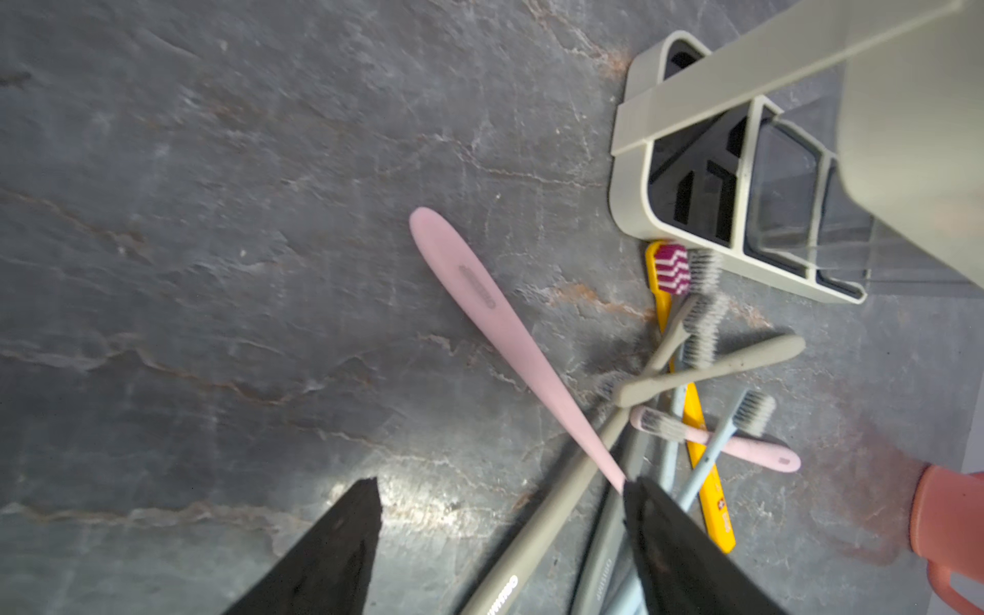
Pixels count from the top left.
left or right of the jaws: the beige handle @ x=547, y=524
right

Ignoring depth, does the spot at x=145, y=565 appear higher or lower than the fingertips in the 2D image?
lower

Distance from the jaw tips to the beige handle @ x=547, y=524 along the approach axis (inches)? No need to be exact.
1

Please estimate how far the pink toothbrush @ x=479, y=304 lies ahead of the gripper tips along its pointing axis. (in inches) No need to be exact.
2

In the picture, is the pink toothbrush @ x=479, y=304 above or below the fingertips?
above

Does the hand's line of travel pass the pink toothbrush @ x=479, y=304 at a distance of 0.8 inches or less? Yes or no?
no

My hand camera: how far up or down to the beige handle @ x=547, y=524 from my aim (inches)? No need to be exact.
2 down

